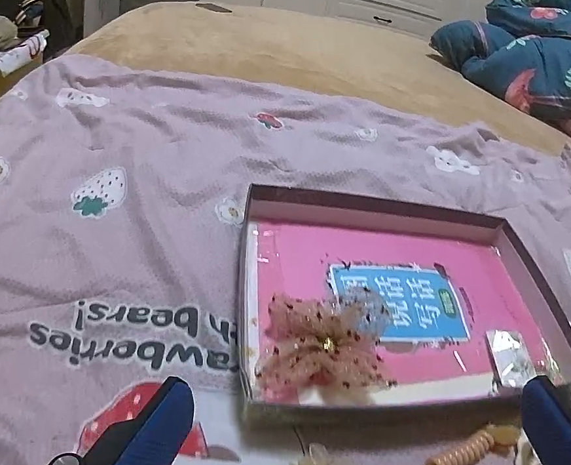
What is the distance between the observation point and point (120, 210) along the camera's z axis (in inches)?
14.55

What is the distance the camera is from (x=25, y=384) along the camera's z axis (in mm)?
230

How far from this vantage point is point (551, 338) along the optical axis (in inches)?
12.89

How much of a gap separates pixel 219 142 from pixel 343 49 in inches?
30.06

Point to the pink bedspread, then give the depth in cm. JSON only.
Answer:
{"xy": [28, 261], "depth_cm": 30.4}

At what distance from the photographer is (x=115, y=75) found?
61.0 cm

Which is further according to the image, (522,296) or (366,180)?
(366,180)

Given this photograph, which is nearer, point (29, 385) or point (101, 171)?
point (29, 385)

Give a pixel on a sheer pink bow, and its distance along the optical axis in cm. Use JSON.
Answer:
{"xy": [323, 349], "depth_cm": 27.7}

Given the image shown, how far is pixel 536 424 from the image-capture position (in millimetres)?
84

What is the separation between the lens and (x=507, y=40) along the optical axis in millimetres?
1087

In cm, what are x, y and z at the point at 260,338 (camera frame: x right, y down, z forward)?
(-2.0, 8.0, 30.1)

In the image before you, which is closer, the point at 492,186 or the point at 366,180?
the point at 366,180

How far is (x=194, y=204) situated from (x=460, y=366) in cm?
29.1

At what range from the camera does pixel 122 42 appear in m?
0.866

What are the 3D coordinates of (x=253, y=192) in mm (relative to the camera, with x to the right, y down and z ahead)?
(-32, -39, 394)

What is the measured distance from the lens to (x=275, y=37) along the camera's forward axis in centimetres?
106.4

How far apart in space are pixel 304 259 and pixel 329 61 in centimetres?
73.2

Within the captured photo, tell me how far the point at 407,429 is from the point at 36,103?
0.644 m
